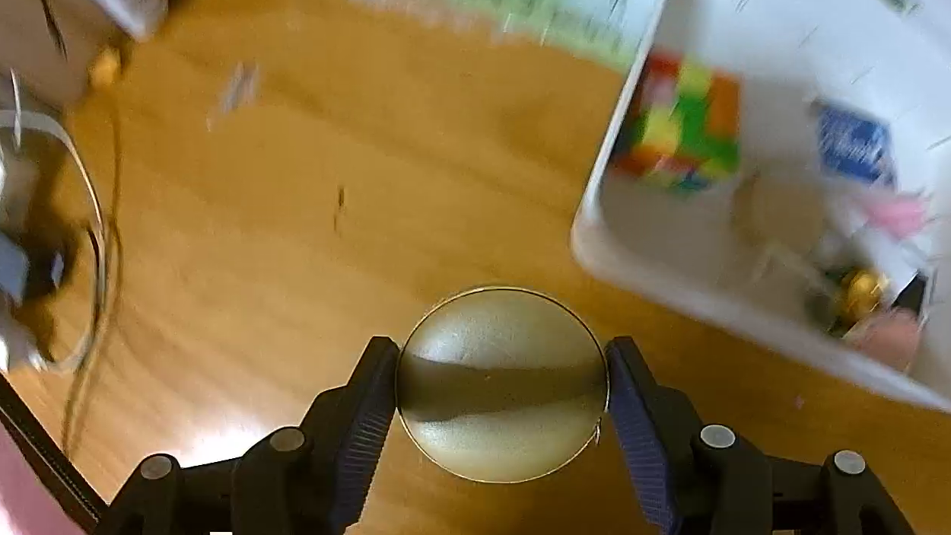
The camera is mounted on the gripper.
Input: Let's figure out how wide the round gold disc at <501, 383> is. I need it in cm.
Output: 5 centimetres
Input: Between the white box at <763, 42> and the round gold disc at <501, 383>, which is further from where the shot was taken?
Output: the white box
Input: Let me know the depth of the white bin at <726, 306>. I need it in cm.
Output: 21 centimetres
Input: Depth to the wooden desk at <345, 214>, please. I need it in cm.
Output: 24 centimetres
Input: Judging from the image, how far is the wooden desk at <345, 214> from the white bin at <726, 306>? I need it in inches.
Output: 8 inches
